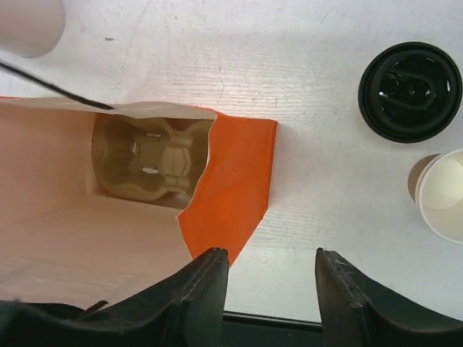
Suppose two copies of the black lid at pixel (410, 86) slid sideways at the same speed in opposite directions. Which way, right or left, is the one that exits the photo last going?
Left.
Of left or right, which half of the picture contains the black lid?
Right.
